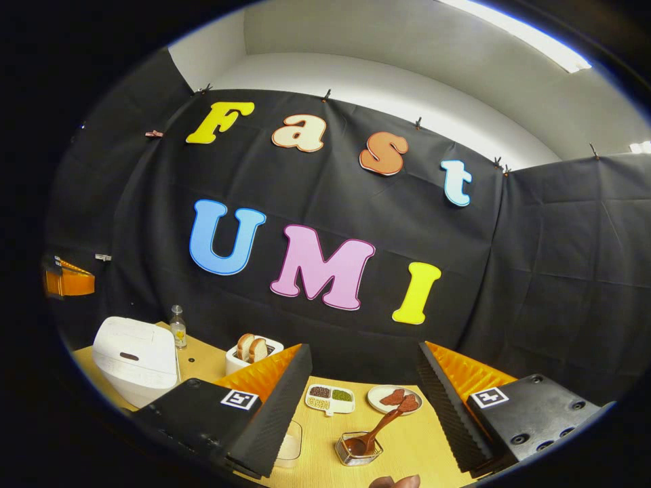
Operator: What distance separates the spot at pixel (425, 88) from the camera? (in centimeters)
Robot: 122.3
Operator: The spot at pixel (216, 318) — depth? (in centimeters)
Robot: 81.2
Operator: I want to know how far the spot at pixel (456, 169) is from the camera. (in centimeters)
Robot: 94.5
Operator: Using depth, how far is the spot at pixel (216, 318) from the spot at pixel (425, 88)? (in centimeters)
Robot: 225.2
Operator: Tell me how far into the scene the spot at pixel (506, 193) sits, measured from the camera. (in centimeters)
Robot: 90.7
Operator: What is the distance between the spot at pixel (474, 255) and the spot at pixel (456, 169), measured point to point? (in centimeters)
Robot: 52.8
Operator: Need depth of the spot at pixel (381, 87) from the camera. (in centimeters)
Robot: 111.7
